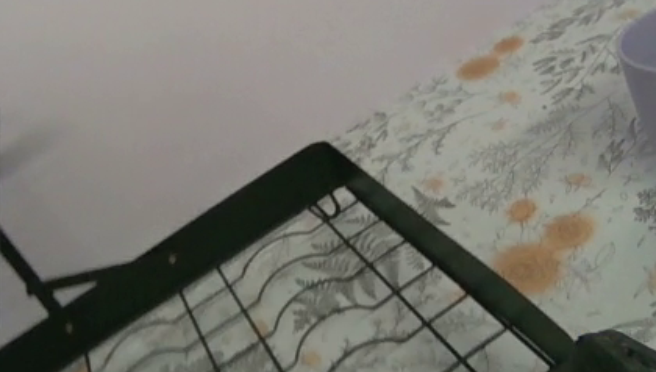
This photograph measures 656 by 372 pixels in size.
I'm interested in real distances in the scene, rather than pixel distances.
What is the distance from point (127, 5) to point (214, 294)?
248 millimetres

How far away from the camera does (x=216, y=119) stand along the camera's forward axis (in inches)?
24.28

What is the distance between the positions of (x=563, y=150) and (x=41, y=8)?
422 mm

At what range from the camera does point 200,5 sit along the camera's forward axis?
565 millimetres

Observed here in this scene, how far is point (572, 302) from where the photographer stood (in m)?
0.434

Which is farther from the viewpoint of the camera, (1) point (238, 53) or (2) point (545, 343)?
(1) point (238, 53)

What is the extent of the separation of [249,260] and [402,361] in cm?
16.2

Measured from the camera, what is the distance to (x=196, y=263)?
54.6 centimetres

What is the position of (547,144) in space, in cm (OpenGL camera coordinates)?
(16.7, 3.3, -54.9)

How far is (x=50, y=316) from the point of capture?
509 millimetres

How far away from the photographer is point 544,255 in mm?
469

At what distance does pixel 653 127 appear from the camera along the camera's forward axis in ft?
1.425

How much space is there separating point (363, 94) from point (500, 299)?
0.325 meters

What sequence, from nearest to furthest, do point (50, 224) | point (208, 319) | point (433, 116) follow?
point (208, 319)
point (50, 224)
point (433, 116)

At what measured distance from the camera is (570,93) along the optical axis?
58.7 cm

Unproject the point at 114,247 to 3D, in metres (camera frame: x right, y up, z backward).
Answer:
(-0.203, -0.059, -0.628)

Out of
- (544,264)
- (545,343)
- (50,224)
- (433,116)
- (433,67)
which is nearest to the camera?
(545,343)

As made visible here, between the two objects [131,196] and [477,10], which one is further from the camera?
[477,10]

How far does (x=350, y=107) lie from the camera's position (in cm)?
67.2

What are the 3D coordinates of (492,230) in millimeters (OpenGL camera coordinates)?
(114, -30, -504)

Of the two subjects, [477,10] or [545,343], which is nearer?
[545,343]

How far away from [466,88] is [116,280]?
363mm

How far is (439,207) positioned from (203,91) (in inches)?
8.98
